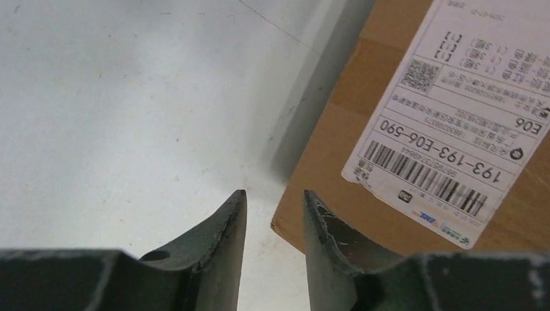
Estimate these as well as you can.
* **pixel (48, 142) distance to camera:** 15.0cm
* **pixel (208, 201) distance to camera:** 21.0cm
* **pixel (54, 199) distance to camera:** 16.1cm
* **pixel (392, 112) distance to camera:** 17.3cm
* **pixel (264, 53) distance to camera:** 19.2cm
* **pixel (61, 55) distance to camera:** 14.1cm
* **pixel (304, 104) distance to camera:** 22.1cm
